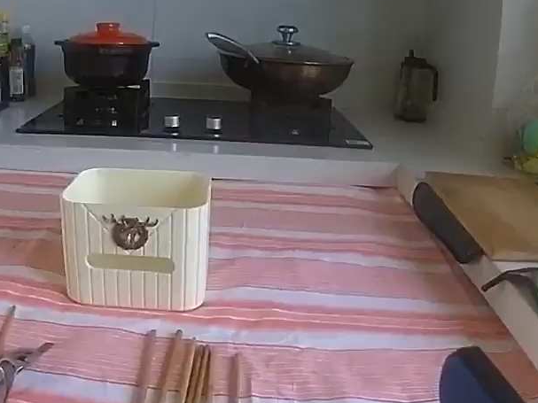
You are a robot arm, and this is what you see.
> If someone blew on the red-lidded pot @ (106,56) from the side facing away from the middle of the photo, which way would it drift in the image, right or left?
right
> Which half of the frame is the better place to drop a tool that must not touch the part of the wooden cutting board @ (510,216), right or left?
left
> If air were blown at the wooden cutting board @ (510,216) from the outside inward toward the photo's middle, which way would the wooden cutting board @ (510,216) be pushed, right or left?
left
